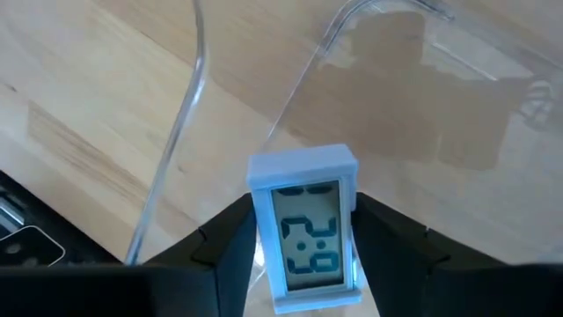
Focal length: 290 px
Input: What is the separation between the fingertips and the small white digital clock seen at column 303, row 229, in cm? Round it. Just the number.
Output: 1
